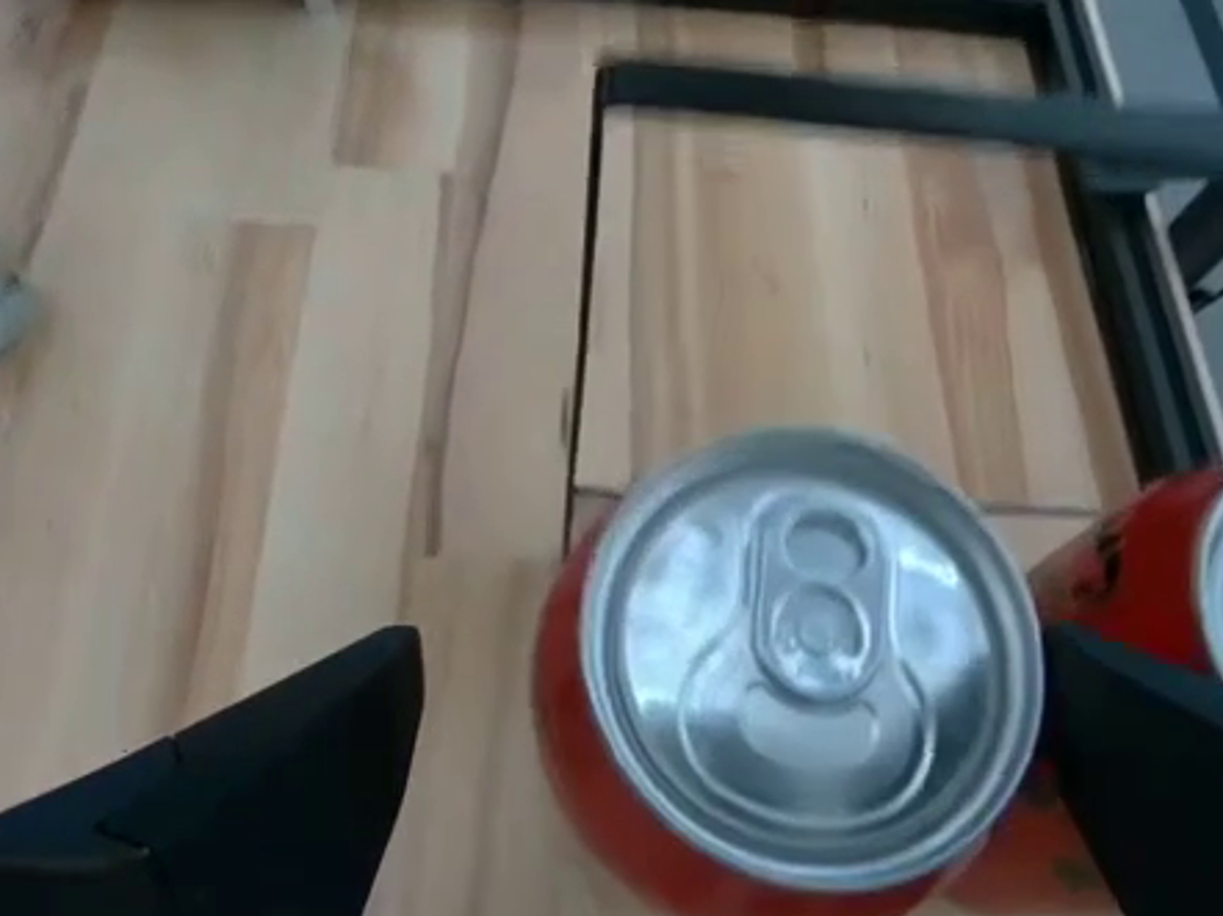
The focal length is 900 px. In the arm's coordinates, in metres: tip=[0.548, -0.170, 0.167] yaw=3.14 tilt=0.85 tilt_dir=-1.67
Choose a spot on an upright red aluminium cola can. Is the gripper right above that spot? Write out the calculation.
Upright red aluminium cola can: at (795, 690)
Spot straight below the gripper: (738, 654)
Offset right in the picture ~ 0.005 m
Offset up in the picture ~ -0.007 m
Picture right, in the arm's axes = (cos(yaw), sin(yaw)) = (cos(3.14), sin(3.14)) = (-1.000, 0.002)
Picture up, in the arm's axes = (-sin(yaw), cos(yaw)) = (-0.002, -1.000)
Move = offset right * picture right + offset up * picture up = 0.005 * (-1.000, 0.002) + (-0.007) * (-0.002, -1.000) = (-0.005, 0.007) m
New position = tip + move = (0.548, -0.170) + (-0.005, 0.007) = (0.543, -0.163) m
Distance to move = sqrt((-0.005)**2 + 0.007**2) = 0.009 m
Lined up (within 0.02 m)? 0.009 < 0.02, so yes
